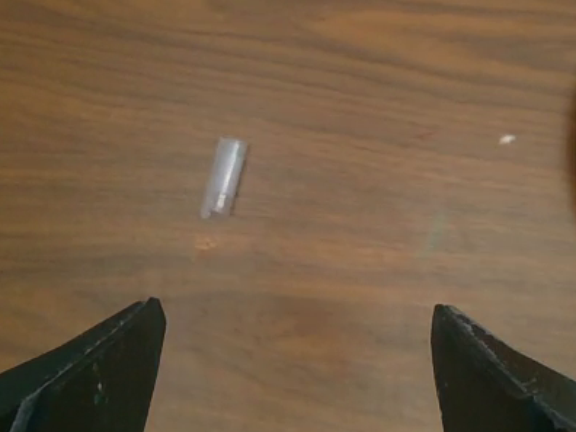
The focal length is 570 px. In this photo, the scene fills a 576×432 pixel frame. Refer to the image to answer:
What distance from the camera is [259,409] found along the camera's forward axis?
302mm

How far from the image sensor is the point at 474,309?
29.7 cm

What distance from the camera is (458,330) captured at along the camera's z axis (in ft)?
0.39

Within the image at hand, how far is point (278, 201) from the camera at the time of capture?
30.5 centimetres

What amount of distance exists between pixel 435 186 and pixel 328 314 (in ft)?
0.29

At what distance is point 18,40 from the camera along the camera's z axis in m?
0.32

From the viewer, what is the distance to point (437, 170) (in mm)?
301

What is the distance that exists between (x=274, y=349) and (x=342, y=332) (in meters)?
0.04

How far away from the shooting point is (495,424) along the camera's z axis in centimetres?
9.2

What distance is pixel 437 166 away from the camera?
11.83 inches

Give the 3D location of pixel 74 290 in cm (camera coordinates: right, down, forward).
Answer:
(-11.4, 4.0, 31.1)

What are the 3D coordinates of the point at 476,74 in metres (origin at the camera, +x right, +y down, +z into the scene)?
(0.102, -0.076, 0.301)

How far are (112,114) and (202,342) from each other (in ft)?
0.43

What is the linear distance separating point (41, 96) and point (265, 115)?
4.81 inches

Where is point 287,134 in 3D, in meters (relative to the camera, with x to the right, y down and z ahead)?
(0.000, -0.044, 0.306)

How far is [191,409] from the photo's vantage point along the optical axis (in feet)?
1.00

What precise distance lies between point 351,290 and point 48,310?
16.3cm

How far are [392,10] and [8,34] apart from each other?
20.9 cm
